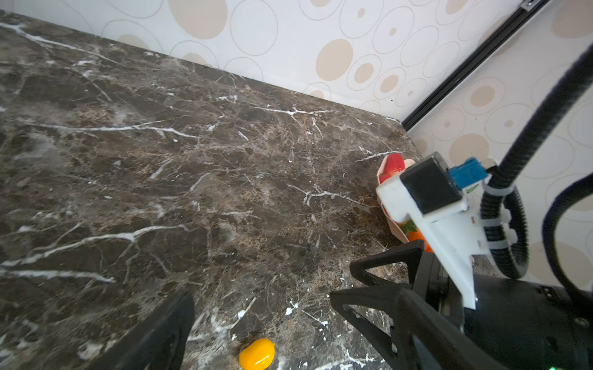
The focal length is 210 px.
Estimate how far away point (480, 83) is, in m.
0.647
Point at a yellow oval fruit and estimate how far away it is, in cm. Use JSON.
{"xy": [256, 357], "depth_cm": 22.4}
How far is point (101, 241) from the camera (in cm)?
23.3
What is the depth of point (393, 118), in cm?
78.1
